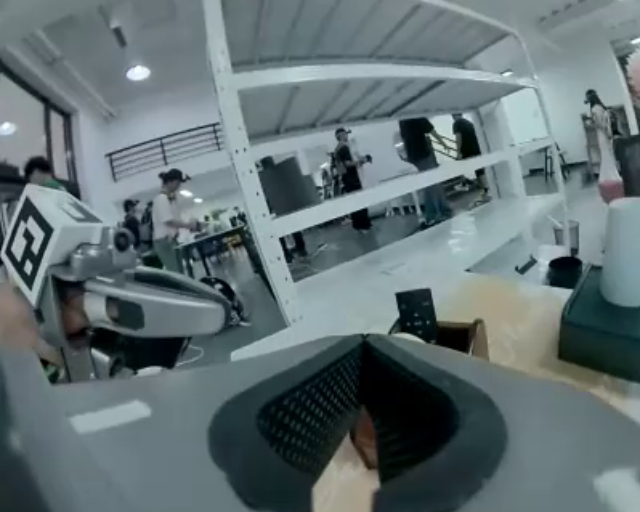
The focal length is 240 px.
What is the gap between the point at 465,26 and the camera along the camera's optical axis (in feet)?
2.912

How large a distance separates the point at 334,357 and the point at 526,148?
1587 mm

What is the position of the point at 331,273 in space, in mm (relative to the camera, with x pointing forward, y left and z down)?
(1248, -55, 91)

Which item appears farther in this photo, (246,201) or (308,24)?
(308,24)

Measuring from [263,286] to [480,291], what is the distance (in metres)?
2.501

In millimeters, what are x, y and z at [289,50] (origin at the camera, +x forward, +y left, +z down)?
(1023, 208, -1064)

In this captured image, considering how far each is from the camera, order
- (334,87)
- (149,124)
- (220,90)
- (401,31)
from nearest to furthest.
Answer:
(220,90)
(334,87)
(401,31)
(149,124)

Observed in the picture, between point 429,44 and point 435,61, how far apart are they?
35.3 centimetres

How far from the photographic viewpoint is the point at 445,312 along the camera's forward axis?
458 mm

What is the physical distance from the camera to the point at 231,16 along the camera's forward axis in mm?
682

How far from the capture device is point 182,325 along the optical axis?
169 millimetres

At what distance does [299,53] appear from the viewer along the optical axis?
1072mm

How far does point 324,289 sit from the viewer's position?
1.067m

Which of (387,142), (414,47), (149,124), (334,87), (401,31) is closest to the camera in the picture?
(334,87)

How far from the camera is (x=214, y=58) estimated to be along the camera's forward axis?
0.529m

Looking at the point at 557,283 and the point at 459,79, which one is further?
the point at 557,283

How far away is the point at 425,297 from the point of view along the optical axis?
0.260 m

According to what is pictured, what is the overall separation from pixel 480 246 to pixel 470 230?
0.978 feet

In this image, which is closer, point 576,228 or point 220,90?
point 220,90

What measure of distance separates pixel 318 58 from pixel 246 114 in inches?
28.82

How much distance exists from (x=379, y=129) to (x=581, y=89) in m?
3.729

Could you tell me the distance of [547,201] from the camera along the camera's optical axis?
45.57 inches

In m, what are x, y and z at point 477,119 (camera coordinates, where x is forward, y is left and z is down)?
(1.575, -1.318, -1.147)
